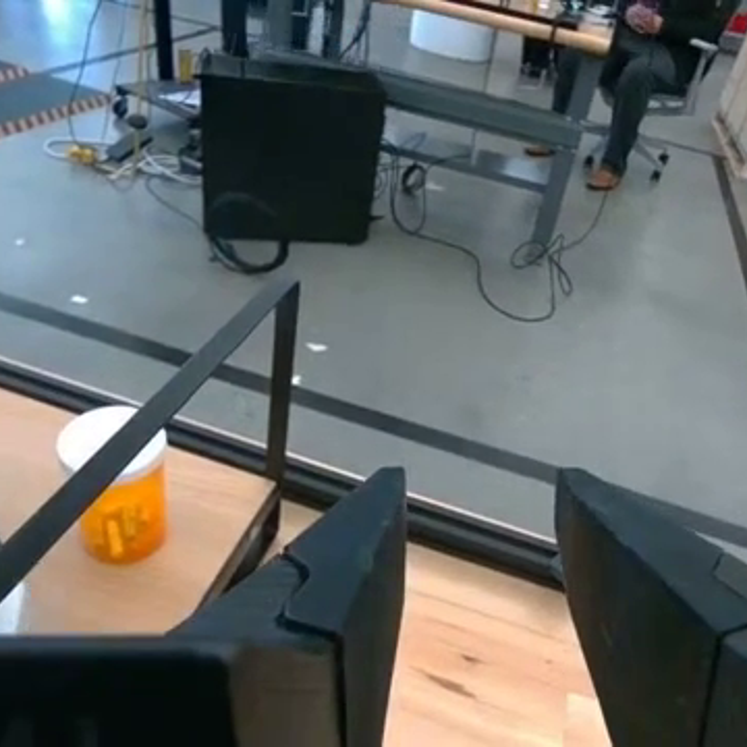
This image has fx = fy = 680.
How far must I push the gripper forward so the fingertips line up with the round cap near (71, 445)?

It's 171 mm.

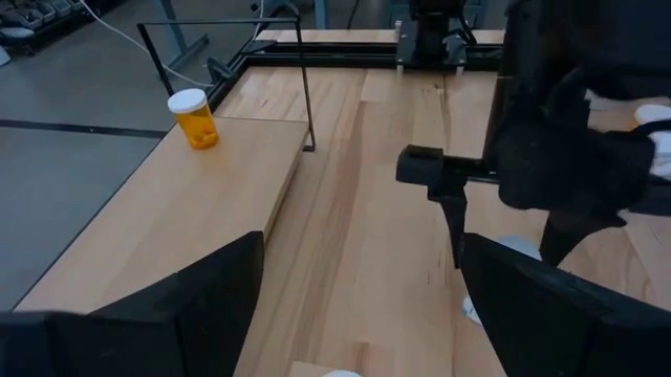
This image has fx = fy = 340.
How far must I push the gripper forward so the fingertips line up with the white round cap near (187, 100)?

It's 317 mm.

